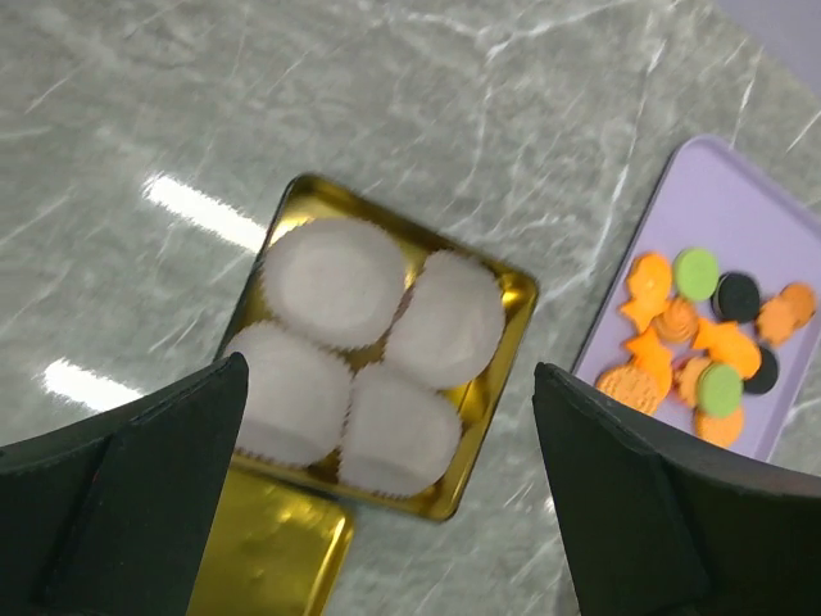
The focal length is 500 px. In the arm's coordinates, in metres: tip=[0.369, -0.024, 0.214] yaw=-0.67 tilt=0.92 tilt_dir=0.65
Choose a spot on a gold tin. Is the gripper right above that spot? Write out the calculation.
Gold tin: pixel (312, 198)
Spot straight below the gripper: (312, 338)
Offset right in the picture: about -0.004 m
Offset up in the picture: about 0.085 m
Picture right, in the arm's axes = (cos(yaw), sin(yaw)) = (cos(-0.67), sin(-0.67)) = (0.784, -0.621)
Picture up, in the arm's axes = (-sin(yaw), cos(yaw)) = (0.621, 0.784)
Move = offset right * picture right + offset up * picture up = -0.004 * (0.784, -0.621) + 0.085 * (0.621, 0.784) = (0.050, 0.069) m
New position = tip + move = (0.369, -0.024) + (0.050, 0.069) = (0.419, 0.045) m
Length of the move = sqrt(0.050^2 + 0.069^2) = 0.085 m
Lined up (within 0.02 m)? 0.085 >= 0.02, so no
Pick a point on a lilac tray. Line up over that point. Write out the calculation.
Lilac tray: pixel (716, 204)
Spot straight below the gripper: (312, 338)
Offset right in the picture: about 0.341 m
Offset up in the picture: about 0.113 m
Picture right, in the arm's axes = (cos(yaw), sin(yaw)) = (cos(-0.67), sin(-0.67)) = (0.784, -0.621)
Picture up, in the arm's axes = (-sin(yaw), cos(yaw)) = (0.621, 0.784)
Move = offset right * picture right + offset up * picture up = 0.341 * (0.784, -0.621) + 0.113 * (0.621, 0.784) = (0.338, -0.123) m
New position = tip + move = (0.369, -0.024) + (0.338, -0.123) = (0.707, -0.147) m
Length of the move = sqrt(0.338^2 + (-0.123)^2) = 0.360 m
Lined up before moving (within 0.02 m)? 0.360 >= 0.02, so no
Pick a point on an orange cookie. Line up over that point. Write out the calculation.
Orange cookie: pixel (625, 384)
Spot straight below the gripper: (312, 338)
Offset right in the picture: about 0.239 m
Offset up in the picture: about -0.036 m
Picture right, in the arm's axes = (cos(yaw), sin(yaw)) = (cos(-0.67), sin(-0.67)) = (0.784, -0.621)
Picture up, in the arm's axes = (-sin(yaw), cos(yaw)) = (0.621, 0.784)
Move = offset right * picture right + offset up * picture up = 0.239 * (0.784, -0.621) + (-0.036) * (0.621, 0.784) = (0.165, -0.177) m
New position = tip + move = (0.369, -0.024) + (0.165, -0.177) = (0.534, -0.201) m
Length of the move = sqrt(0.165^2 + (-0.177)^2) = 0.242 m
Lined up before moving (within 0.02 m)? 0.242 >= 0.02, so no
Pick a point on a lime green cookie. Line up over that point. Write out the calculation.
Lime green cookie: pixel (697, 272)
Spot straight below the gripper: (312, 338)
Offset right in the picture: about 0.314 m
Offset up in the picture: about 0.053 m
Picture right, in the arm's axes = (cos(yaw), sin(yaw)) = (cos(-0.67), sin(-0.67)) = (0.784, -0.621)
Picture up, in the arm's axes = (-sin(yaw), cos(yaw)) = (0.621, 0.784)
Move = offset right * picture right + offset up * picture up = 0.314 * (0.784, -0.621) + 0.053 * (0.621, 0.784) = (0.279, -0.153) m
New position = tip + move = (0.369, -0.024) + (0.279, -0.153) = (0.648, -0.177) m
Length of the move = sqrt(0.279^2 + (-0.153)^2) = 0.318 m
Lined up before moving (within 0.02 m)? 0.318 >= 0.02, so no
